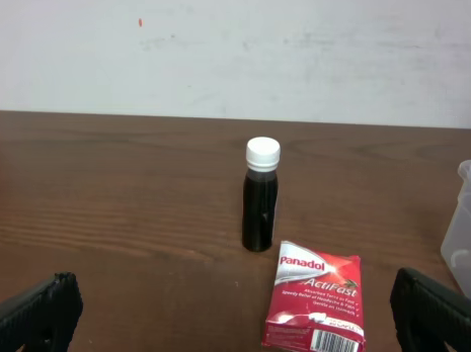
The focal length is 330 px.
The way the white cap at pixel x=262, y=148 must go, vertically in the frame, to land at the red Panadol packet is down.
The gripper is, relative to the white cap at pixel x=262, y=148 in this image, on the left.
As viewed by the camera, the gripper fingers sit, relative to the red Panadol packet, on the left.
